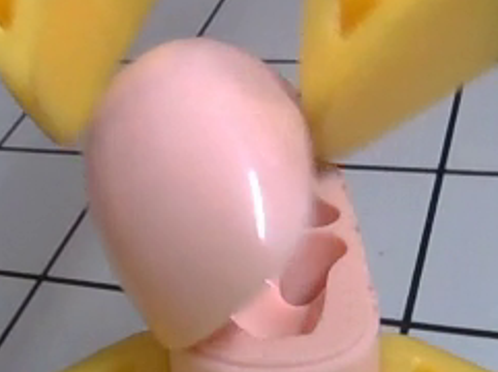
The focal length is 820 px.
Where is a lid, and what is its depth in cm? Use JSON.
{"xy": [201, 151], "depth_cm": 7.0}
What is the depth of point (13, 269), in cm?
45.4
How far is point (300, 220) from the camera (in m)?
0.075
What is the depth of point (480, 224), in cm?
40.1
